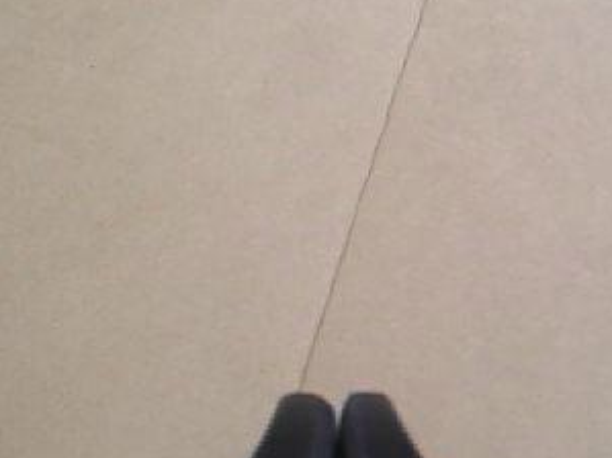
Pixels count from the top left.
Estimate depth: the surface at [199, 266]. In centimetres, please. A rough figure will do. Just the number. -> 29
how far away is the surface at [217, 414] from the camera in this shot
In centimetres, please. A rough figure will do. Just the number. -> 27
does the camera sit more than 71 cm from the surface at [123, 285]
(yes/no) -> no
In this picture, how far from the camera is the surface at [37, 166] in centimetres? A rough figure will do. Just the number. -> 32
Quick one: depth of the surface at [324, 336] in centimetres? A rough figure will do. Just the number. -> 28
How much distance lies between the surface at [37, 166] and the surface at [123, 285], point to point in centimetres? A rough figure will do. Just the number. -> 5
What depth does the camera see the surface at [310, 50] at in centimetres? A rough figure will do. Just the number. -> 34
